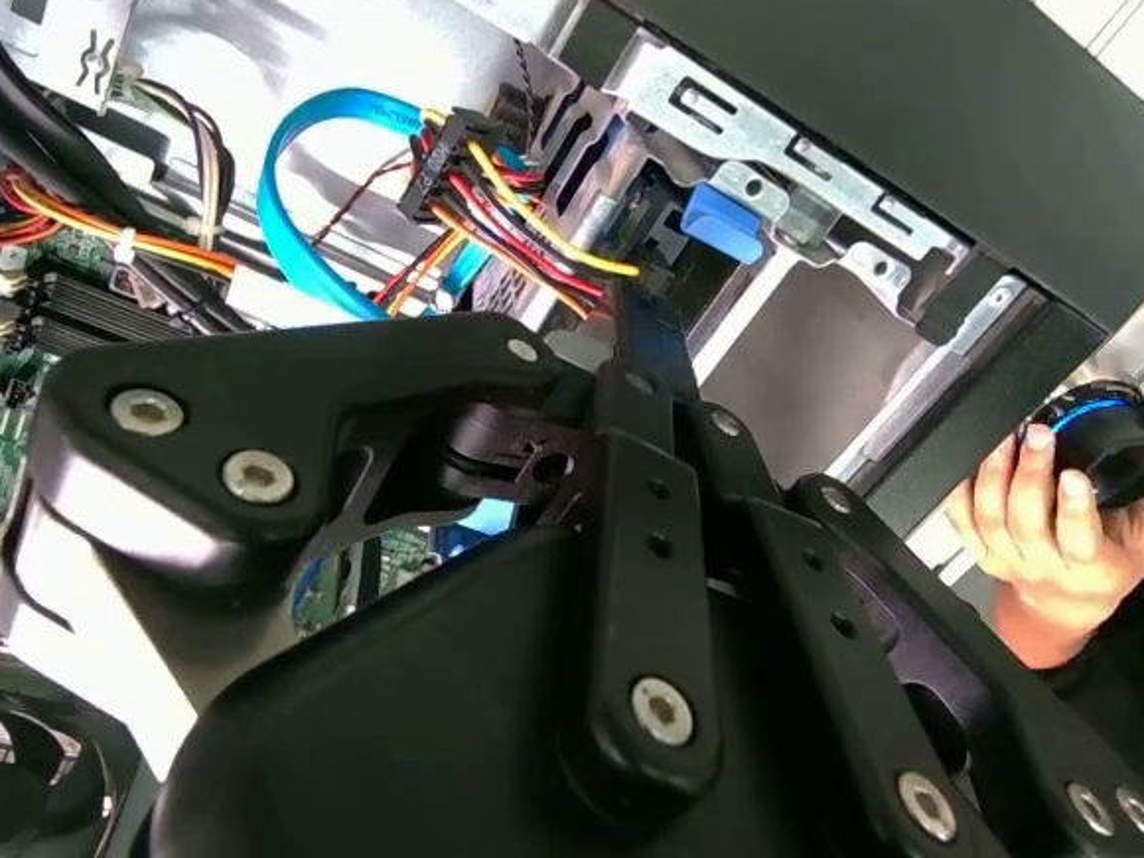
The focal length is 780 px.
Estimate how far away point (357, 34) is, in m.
0.276
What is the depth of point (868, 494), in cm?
18.4
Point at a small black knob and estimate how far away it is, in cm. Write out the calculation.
Location: (1105, 442)
Edges: (1077, 388), (1132, 501)
Apparent size = √((1132 - 1077)² + (501 - 388)²) = 126 px
Real size ≈ 6.1 cm
Distance from the camera = focal length × real size / apparent size = 780 × 6.1 / 126 = 37.8 cm
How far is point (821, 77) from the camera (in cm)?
13.1
